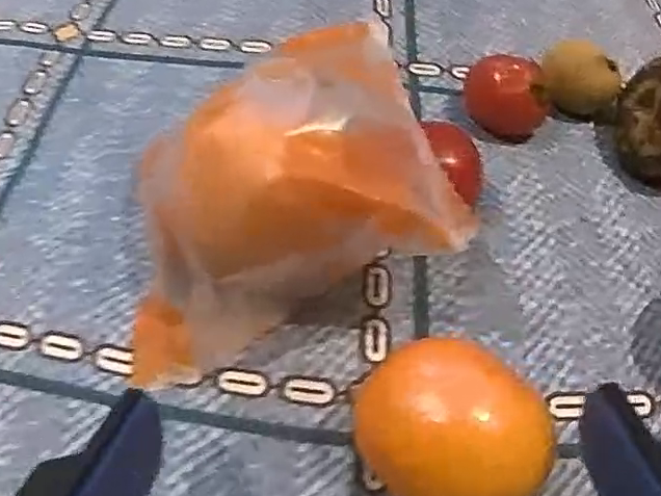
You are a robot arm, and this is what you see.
Between the large orange at (460, 439) and the image centre, which has the larger pixel x-coordinate, the object or the centre?
the object
Cropping slivers off the image's upper edge, which object is lost sooner, the red fruit at (507, 97) or the large orange at (460, 439)?
the red fruit
